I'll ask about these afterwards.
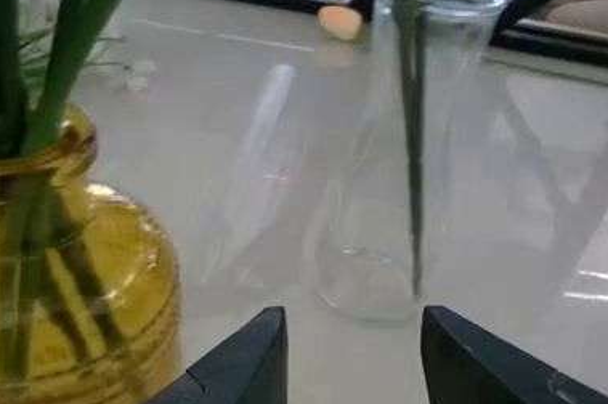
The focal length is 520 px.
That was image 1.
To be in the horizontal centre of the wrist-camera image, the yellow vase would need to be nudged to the right.
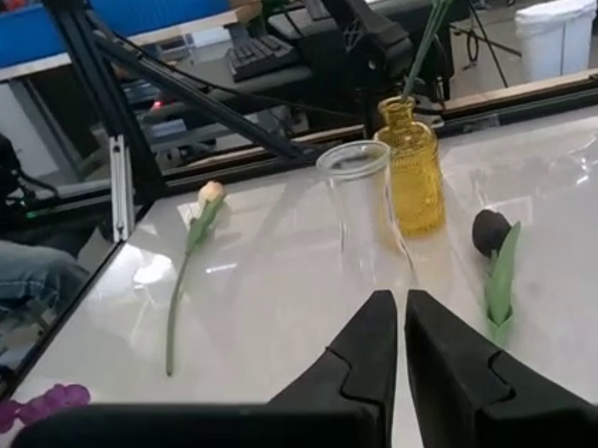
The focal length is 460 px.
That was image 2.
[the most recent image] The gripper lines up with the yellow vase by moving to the right.
